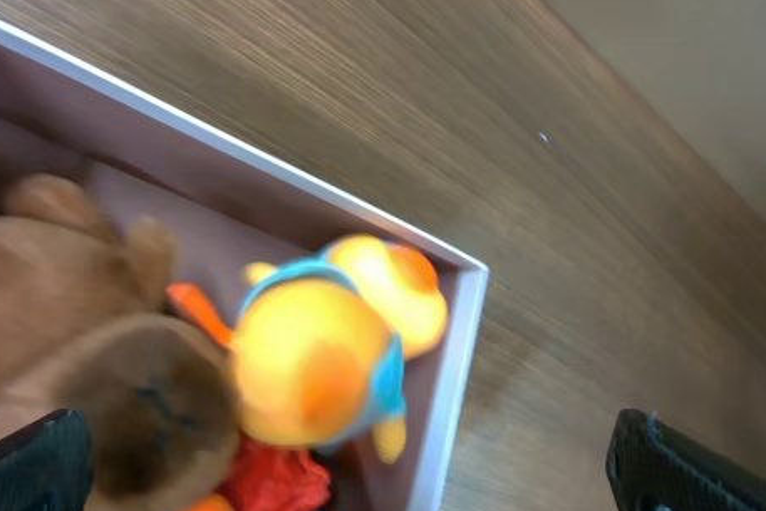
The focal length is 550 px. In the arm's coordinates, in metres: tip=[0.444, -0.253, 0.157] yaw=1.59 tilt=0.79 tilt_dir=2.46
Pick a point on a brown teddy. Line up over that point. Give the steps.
Brown teddy: at (0, 329)
Going straight down, the gripper lands at: (219, 388)
Error right in the picture ≈ -0.053 m
Error up in the picture ≈ 0.016 m
Picture right, in the arm's axes = (cos(yaw), sin(yaw)) = (cos(1.59), sin(1.59)) = (-0.019, 1.000)
Picture up, in the arm's axes = (-sin(yaw), cos(yaw)) = (-1.000, -0.019)
Move = error right * picture right + error up * picture up = -0.053 * (-0.019, 1.000) + 0.016 * (-1.000, -0.019) = (-0.015, -0.053) m
Target = tip + move = (0.444, -0.253) + (-0.015, -0.053) = (0.429, -0.306) m
Distance to move = sqrt((-0.015)^2 + (-0.053)^2) = 0.055 m
Already lined up (within 0.02 m)? 0.055 >= 0.02, so no
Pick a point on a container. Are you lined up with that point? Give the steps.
Container: at (0, 109)
Going straight down, the gripper lands at: (219, 388)
Error right in the picture ≈ -0.058 m
Error up in the picture ≈ 0.094 m
Picture right, in the arm's axes = (cos(yaw), sin(yaw)) = (cos(1.59), sin(1.59)) = (-0.019, 1.000)
Picture up, in the arm's axes = (-sin(yaw), cos(yaw)) = (-1.000, -0.019)
Move = error right * picture right + error up * picture up = -0.058 * (-0.019, 1.000) + 0.094 * (-1.000, -0.019) = (-0.093, -0.060) m
Target = tip + move = (0.444, -0.253) + (-0.093, -0.060) = (0.351, -0.313) m
Distance to move = sqrt((-0.093)^2 + (-0.060)^2) = 0.111 m
Lined up (within 0.02 m)? 0.111 >= 0.02, so no
